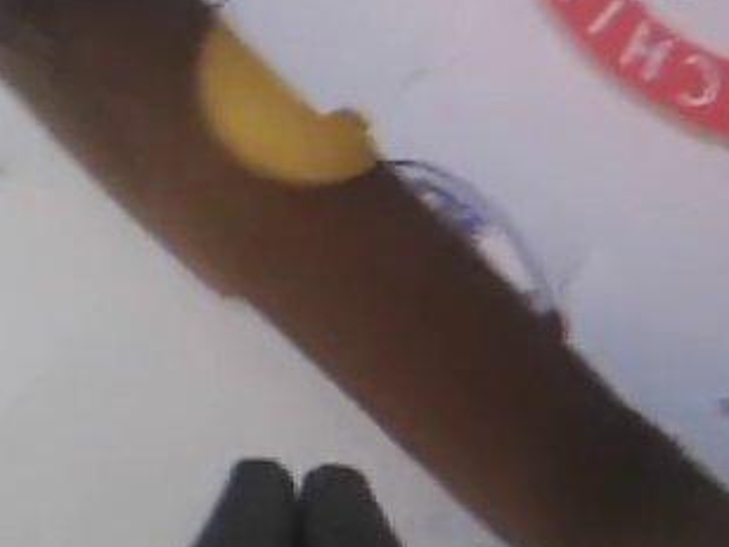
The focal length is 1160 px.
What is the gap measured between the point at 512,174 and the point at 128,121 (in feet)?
0.459

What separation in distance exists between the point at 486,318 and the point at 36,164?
0.136 meters

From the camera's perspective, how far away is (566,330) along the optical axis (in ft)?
0.692

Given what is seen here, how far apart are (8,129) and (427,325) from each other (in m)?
0.130

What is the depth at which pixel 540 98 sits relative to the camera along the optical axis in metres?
0.215

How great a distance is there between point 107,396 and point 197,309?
0.034 metres

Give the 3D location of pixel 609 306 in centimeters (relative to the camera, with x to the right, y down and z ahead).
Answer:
(4.4, 0.6, 21.4)

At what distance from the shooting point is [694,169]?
0.225m

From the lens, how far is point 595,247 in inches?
8.47

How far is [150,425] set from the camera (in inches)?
12.21

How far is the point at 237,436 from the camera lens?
1.044 feet

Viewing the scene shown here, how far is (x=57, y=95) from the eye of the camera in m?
0.308

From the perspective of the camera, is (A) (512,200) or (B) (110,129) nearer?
(A) (512,200)

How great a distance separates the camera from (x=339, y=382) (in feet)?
1.072

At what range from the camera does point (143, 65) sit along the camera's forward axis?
1.045ft

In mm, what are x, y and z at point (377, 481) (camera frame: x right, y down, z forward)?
(4, 59, 331)

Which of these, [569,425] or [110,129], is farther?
[569,425]

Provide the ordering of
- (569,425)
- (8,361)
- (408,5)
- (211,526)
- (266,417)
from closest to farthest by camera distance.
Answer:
(211,526) → (408,5) → (8,361) → (266,417) → (569,425)

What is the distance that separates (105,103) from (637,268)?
16.0cm

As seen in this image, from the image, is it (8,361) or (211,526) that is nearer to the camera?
(211,526)

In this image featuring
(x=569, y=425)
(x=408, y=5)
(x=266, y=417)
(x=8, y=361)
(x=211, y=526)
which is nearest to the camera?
(x=211, y=526)

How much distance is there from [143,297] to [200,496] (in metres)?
0.056

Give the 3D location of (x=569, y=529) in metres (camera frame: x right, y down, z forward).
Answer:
(0.059, 0.073, 0.342)
